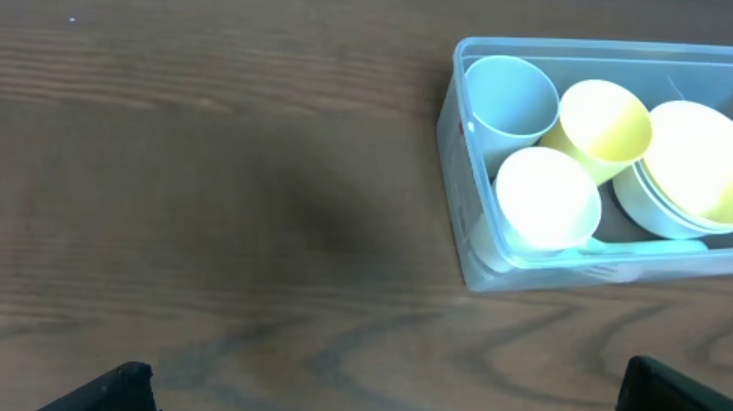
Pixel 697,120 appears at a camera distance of 16.5 inches.
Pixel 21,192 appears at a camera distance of 14.5 inches.
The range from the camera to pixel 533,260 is 11.4 inches.
